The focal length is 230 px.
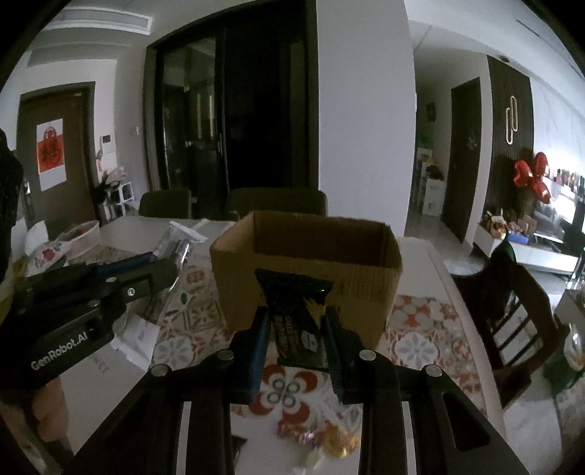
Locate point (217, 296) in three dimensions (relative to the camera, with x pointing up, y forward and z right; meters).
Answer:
(-0.087, 0.416, -0.154)

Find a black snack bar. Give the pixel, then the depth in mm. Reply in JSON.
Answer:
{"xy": [298, 318], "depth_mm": 109}

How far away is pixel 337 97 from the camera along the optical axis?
1.096m

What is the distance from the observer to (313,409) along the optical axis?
0.221 meters

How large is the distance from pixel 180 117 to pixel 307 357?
2.054 m

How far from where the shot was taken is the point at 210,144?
5.058 ft

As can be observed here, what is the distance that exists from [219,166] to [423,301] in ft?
5.432

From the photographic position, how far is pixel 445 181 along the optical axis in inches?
108.28

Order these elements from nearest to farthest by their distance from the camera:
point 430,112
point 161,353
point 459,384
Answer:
point 459,384 → point 161,353 → point 430,112

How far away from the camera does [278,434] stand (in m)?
0.190

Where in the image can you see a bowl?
(80, 237)

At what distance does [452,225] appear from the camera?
2.564 m

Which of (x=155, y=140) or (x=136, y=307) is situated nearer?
(x=136, y=307)

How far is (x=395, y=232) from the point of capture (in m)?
1.413

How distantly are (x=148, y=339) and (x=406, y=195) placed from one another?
1.470 meters

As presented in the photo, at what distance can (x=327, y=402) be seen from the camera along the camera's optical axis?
0.228m

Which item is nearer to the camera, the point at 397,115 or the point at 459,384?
the point at 459,384

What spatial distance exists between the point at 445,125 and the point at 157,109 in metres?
3.784

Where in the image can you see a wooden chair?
(512, 310)

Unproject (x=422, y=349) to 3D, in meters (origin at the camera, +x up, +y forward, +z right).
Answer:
(-0.151, 0.285, 0.196)
